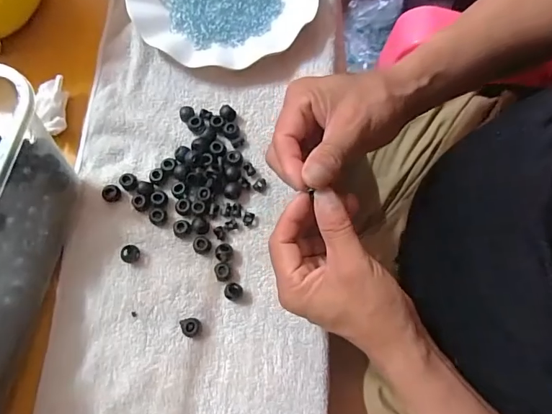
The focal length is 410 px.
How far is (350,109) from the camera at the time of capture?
11.77 inches

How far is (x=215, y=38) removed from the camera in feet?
1.36

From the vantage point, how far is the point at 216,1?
42.7cm

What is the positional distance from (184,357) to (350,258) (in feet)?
0.54

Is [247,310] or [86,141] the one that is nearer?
[247,310]

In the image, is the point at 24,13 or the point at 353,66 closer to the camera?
the point at 24,13

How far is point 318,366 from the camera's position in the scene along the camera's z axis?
0.34 m

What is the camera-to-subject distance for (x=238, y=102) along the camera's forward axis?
40.4 cm

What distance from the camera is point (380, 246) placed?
17.32 inches

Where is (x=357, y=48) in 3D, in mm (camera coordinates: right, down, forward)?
(177, -346, 913)

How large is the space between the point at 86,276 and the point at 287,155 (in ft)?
0.67

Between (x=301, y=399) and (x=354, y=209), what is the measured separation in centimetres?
22.2

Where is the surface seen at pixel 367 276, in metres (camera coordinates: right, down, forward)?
(0.061, 0.047, 0.277)

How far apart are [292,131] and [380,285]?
12.5cm

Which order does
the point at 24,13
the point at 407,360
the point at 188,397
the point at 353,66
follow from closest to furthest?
1. the point at 407,360
2. the point at 188,397
3. the point at 24,13
4. the point at 353,66

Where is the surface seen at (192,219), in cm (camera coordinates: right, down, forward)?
(-7.3, 1.1, 36.4)

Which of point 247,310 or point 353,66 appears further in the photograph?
point 353,66

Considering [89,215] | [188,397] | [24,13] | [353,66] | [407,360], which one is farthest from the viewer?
[353,66]

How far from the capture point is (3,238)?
323 millimetres

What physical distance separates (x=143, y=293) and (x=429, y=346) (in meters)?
0.23

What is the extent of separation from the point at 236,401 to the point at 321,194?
181 millimetres

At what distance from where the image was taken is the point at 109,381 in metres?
0.33

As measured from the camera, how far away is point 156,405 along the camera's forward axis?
1.075 feet
